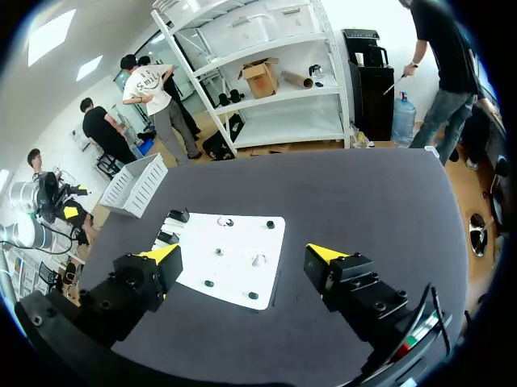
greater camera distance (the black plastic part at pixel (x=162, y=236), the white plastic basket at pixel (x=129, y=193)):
white plastic basket
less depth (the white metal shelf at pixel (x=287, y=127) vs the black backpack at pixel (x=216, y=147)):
white metal shelf
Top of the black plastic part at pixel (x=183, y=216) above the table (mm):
31
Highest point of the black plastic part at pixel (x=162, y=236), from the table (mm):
38
